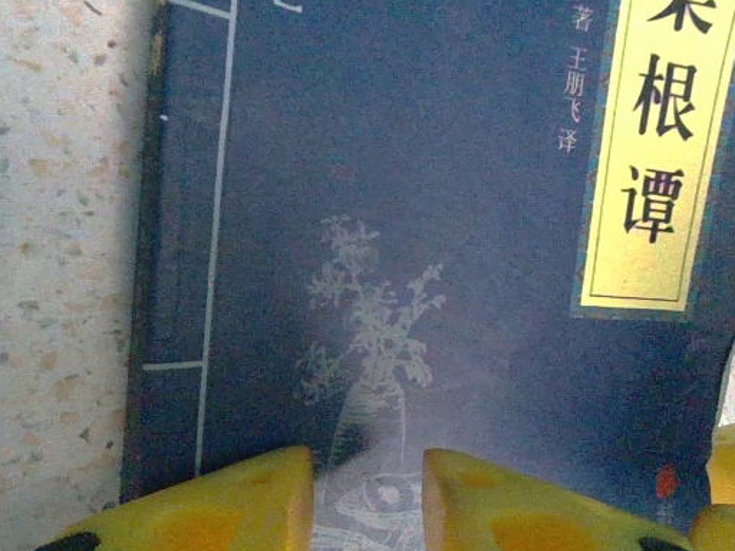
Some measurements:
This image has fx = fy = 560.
3D distance between the yellow title strip @ [673, 116] and point [376, 345] (millimeters): 81
spatial distance point [497, 461] to point [557, 439] (millimeters): 15
camera depth of the yellow title strip @ [673, 116] (millimeters): 118
point [46, 230] z-depth (millimeters): 73
depth to point [376, 345] (millimeters): 98
